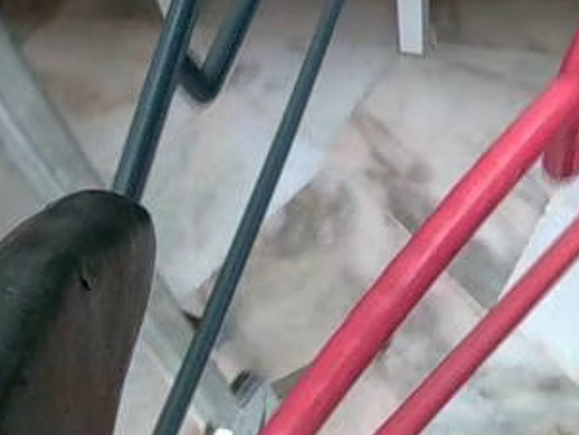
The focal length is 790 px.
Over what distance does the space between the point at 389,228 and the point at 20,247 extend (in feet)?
2.993

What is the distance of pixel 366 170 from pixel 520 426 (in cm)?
38.0

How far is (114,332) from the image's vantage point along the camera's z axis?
0.298 ft

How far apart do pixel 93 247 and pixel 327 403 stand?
0.045 metres

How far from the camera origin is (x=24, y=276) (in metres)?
0.076

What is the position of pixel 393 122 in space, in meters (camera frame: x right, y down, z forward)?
(0.143, -0.130, 1.067)

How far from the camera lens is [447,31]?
3.736 feet

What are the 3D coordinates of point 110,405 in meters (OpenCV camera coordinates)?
(-0.020, 0.021, 0.092)

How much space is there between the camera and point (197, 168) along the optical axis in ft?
3.576

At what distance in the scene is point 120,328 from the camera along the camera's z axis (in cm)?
9.4

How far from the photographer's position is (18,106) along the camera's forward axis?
1.128 ft

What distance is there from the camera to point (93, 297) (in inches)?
3.25

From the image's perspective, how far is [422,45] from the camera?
3.593 feet

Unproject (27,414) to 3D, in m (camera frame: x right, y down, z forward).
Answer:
(-0.021, 0.016, 0.067)

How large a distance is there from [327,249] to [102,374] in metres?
0.895

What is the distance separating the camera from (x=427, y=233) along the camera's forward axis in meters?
0.111

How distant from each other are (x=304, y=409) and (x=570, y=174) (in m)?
0.078
